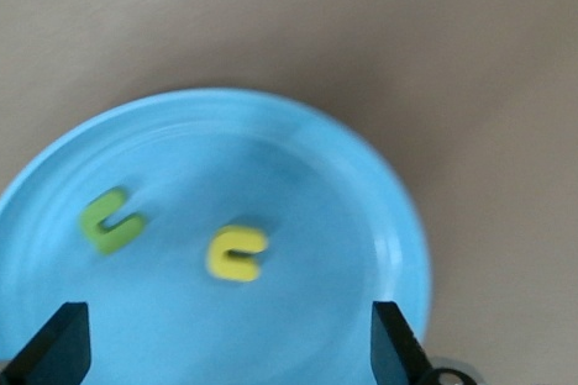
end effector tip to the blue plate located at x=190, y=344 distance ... 0.075 m
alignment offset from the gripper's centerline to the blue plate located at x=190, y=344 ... left: 0.023 m; down: 0.044 m
